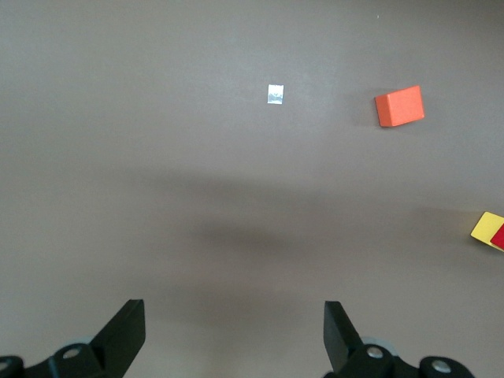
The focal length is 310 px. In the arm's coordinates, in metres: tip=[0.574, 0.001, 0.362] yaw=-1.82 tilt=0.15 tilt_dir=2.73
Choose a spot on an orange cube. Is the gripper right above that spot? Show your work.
Orange cube: pixel (400, 107)
Spot straight below the gripper: (253, 179)
Error right in the image ~ 0.223 m
Error up in the image ~ 0.113 m
Image right, in the arm's axes = (cos(yaw), sin(yaw)) = (cos(-1.82), sin(-1.82)) = (-0.247, -0.969)
Image up, in the arm's axes = (-sin(yaw), cos(yaw)) = (0.969, -0.247)
Move = error right * image right + error up * image up = 0.223 * (-0.247, -0.969) + 0.113 * (0.969, -0.247) = (0.054, -0.244) m
New position = tip + move = (0.574, 0.001) + (0.054, -0.244) = (0.628, -0.243) m
Length of the move = sqrt(0.054**2 + (-0.244)**2) = 0.250 m
Lined up (within 0.02 m)? 0.250 >= 0.02, so no
